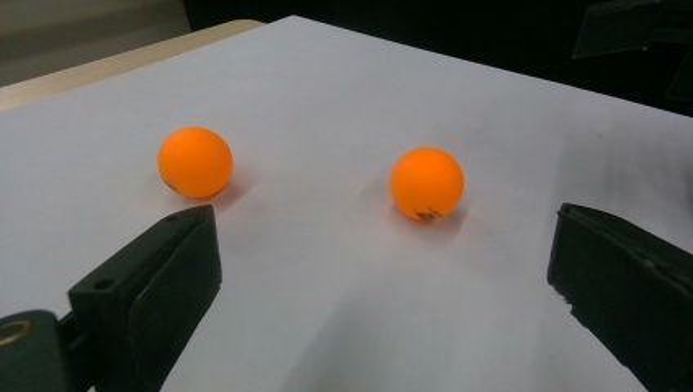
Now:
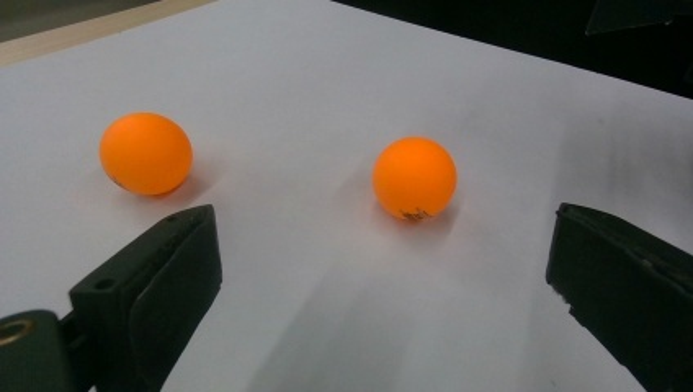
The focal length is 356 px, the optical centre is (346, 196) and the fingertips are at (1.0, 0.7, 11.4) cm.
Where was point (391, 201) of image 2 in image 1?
[406, 203]
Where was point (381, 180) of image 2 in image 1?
[397, 185]
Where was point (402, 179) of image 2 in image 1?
[416, 183]
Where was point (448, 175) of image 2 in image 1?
[457, 180]
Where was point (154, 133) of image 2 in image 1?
[202, 144]
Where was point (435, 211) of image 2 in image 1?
[446, 211]
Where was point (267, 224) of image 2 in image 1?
[296, 224]
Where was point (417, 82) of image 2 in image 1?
[428, 101]
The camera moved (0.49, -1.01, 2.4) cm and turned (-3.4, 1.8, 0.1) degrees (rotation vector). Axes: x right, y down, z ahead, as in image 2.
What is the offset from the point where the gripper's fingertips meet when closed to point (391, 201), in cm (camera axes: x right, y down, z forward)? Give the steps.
Match in image 1: (406, 203)
Lens distortion: small
Corrected for the turn = (406, 203) rotated by (3.4, -1.8, -0.1) degrees = (395, 182)
Shift in y = 182 − 201 = -19 px
Pixels from centre = 182 − 196 = -14 px
Depth = (focal length × move down − pixels from centre × move ahead) ÷ shift = (356 × (-1.01) − (-14) × 2.4) ÷ (-19) = (-359.56 − (-33.6)) ÷ (-19) = -325.96 ÷ (-19) = 17.2 cm
Right of the camera = (x − centre x) × depth ÷ focal length = (391 − 346) × 17.2 ÷ 356 = 2.2 cm
Down from the camera = (y − centre y) × depth ÷ focal length = (201 − 196) × 17.2 ÷ 356 = 0.2 cm
From the fingertips = (right, down, depth) − fingertips = (2.2, 0.2, 17.2) − (1.0, 0.7, 11.4) = (1.2, -0.5, 5.8) cm
Would closing now pinch that exact spot? no
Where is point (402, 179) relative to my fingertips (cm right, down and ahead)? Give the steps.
Match in image 1: (416, 183)
Lens distortion: small
Corrected for the turn = (416, 183) rotated by (3.4, -1.8, -0.1) degrees = (405, 162)
Shift in y = 162 − 179 = -17 px
Pixels from centre = 162 − 196 = -34 px
Depth = (focal length × move down − pixels from centre × move ahead) ÷ shift = (356 × (-1.01) − (-34) × 2.4) ÷ (-17) = (-359.56 − (-81.6)) ÷ (-17) = -277.96 ÷ (-17) = 16.4 cm
Right of the camera = (x − centre x) × depth ÷ focal length = (402 − 346) × 16.4 ÷ 356 = 2.6 cm
Down from the camera = (y − centre y) × depth ÷ focal length = (179 − 196) × 16.4 ÷ 356 = -0.8 cm
From the fingertips = (right, down, depth) − fingertips = (2.6, -0.8, 16.4) − (1.0, 0.7, 11.4) = (1.6, -1.5, 5.0) cm
Would closing now pinch that exact spot? no
